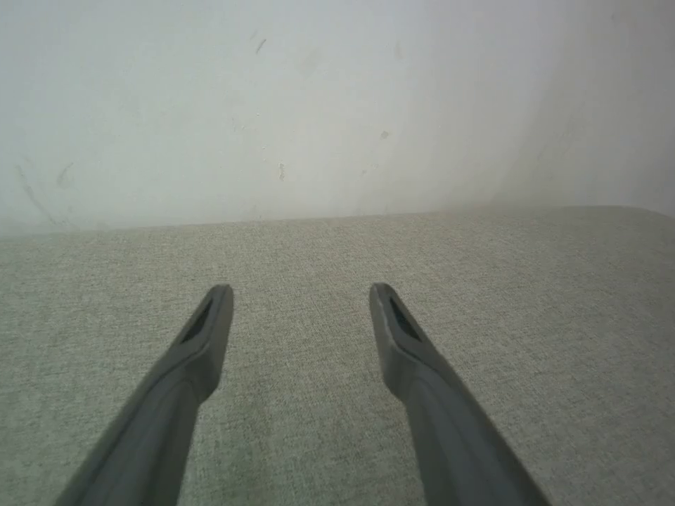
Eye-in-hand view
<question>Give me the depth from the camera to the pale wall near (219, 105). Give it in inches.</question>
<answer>13.6</answer>
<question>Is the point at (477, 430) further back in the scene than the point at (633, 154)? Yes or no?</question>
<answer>no</answer>
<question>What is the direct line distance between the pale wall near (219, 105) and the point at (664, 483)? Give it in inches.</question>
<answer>16.1</answer>
